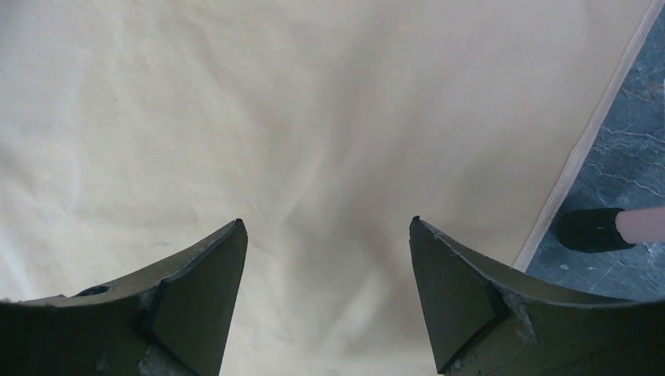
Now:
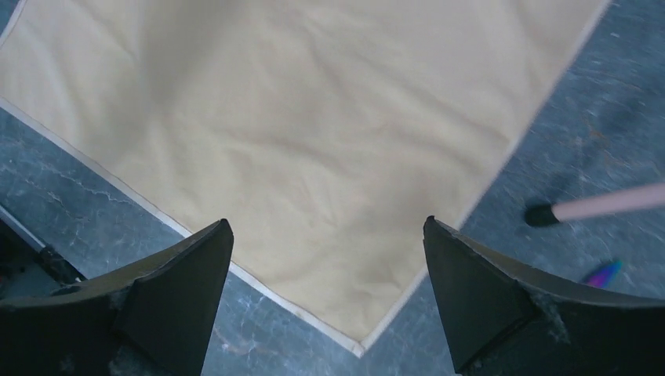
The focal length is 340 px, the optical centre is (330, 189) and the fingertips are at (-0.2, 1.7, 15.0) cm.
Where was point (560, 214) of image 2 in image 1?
[625, 228]
